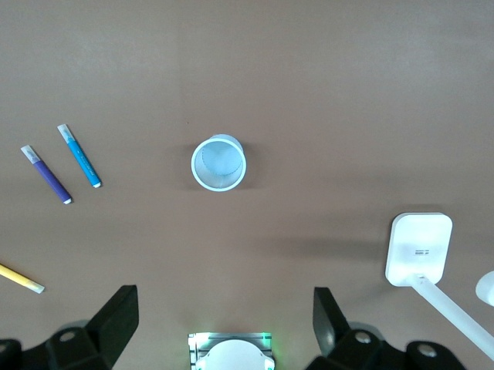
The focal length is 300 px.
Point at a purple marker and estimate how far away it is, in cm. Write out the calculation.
Location: (38, 163)
Edge pixels: (25, 147), (70, 203)
Apparent span = √((70 − 25)² + (203 − 147)²) = 72 px
Actual span ≈ 13.4 cm
Depth = focal length × actual span ÷ apparent span = 300 × 13.4 ÷ 72 = 55.8 cm
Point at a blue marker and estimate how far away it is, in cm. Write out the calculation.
Location: (76, 149)
Edge pixels: (61, 124), (98, 186)
Apparent span = √((98 − 61)² + (186 − 124)²) = 72 px
Actual span ≈ 13.3 cm
Depth = focal length × actual span ÷ apparent span = 300 × 13.3 ÷ 72 = 55.4 cm
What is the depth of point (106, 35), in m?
0.52
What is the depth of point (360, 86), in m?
0.55
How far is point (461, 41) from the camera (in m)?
0.53
